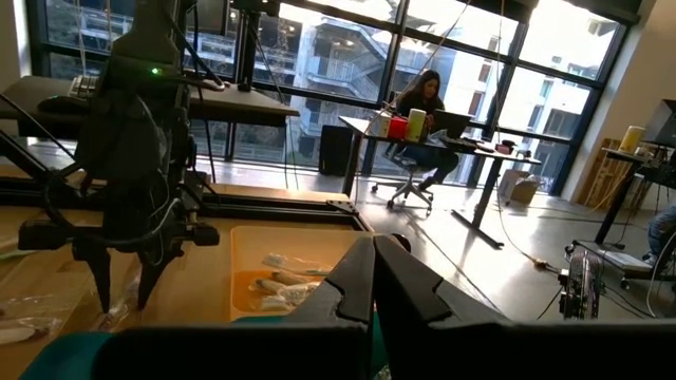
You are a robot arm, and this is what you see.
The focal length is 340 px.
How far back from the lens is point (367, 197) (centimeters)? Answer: about 341.3 cm
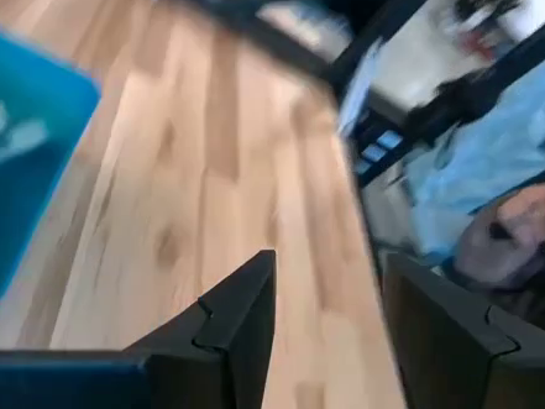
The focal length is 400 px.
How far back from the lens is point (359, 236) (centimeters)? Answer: about 49.7 cm
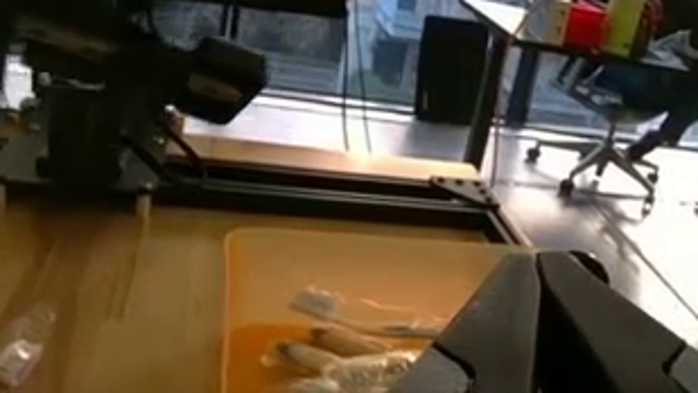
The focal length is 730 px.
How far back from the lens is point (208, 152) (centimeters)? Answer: about 75.8 cm
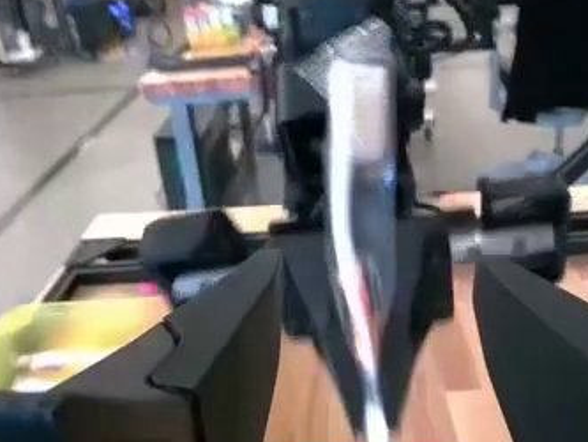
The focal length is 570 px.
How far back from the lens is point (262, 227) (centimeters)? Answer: about 78.7 cm
